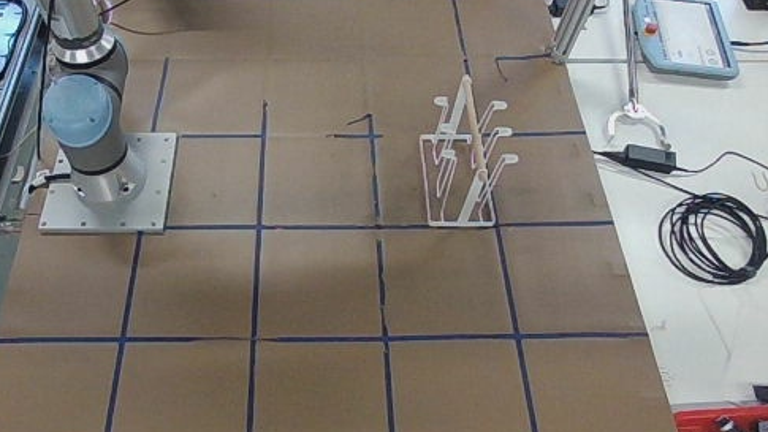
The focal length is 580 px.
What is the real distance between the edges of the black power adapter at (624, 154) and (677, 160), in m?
0.12
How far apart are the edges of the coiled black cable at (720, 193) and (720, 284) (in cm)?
22.0
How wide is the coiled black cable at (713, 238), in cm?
21.1
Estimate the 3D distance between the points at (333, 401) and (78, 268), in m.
0.56
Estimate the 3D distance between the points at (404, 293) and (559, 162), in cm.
47.3
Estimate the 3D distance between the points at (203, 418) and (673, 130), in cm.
126.2
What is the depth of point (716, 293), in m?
1.17
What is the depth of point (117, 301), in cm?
110.3
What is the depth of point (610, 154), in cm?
134.9
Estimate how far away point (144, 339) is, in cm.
106.4
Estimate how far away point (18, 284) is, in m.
1.12
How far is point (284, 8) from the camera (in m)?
1.51
